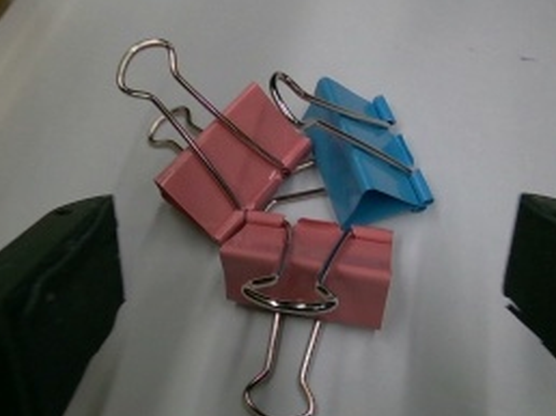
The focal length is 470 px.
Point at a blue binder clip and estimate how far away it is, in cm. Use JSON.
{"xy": [373, 182], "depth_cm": 12.3}
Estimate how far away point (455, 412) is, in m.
0.113
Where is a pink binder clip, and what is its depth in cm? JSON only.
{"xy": [225, 173], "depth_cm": 13.5}
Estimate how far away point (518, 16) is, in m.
0.174
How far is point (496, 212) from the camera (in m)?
0.137
